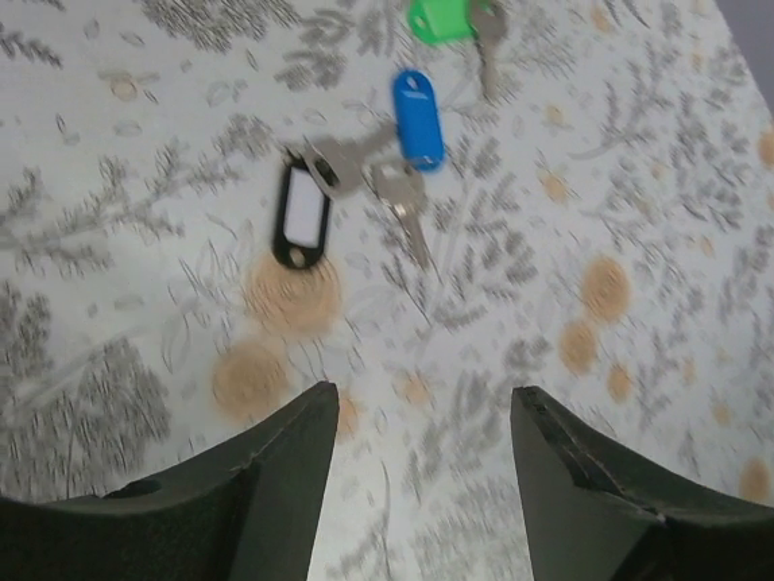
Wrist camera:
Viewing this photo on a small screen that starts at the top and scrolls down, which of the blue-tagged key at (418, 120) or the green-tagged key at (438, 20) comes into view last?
The blue-tagged key
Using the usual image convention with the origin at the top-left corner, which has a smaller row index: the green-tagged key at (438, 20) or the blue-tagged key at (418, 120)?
The green-tagged key
